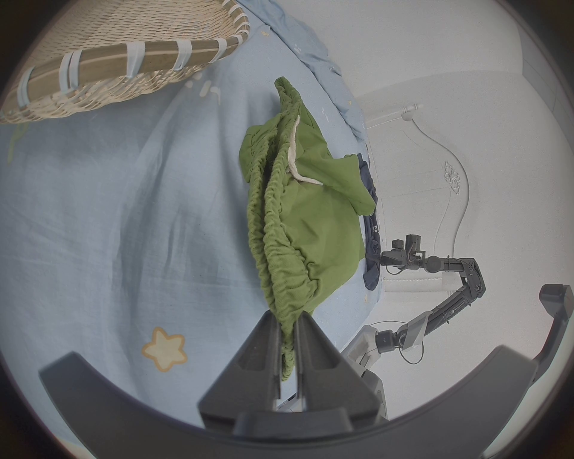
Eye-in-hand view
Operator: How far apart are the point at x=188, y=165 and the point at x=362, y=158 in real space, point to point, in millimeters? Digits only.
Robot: 863
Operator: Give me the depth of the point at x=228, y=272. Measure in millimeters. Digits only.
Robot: 134
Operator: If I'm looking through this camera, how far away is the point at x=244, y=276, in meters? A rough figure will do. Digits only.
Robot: 0.15
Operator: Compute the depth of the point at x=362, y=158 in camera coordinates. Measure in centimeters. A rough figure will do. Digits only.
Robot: 74
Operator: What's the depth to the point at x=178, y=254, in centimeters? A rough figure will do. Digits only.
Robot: 10
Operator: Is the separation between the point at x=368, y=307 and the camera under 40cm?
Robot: no
